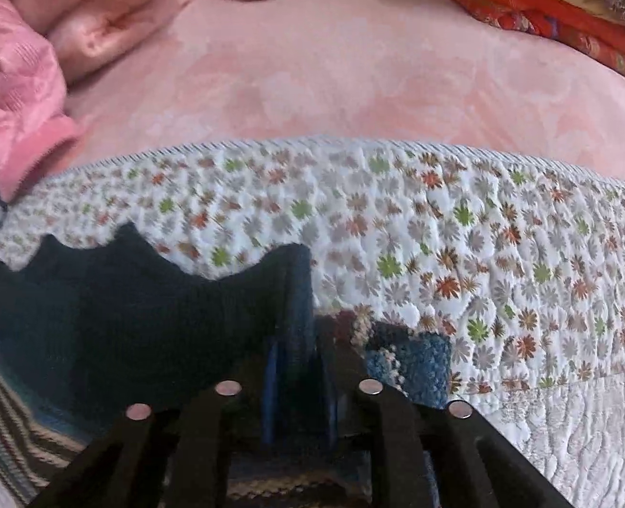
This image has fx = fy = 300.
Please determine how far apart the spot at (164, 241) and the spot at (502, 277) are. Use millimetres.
213 millimeters
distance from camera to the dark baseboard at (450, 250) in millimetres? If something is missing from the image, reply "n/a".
n/a
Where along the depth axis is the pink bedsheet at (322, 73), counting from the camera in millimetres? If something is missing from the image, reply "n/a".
226 millimeters
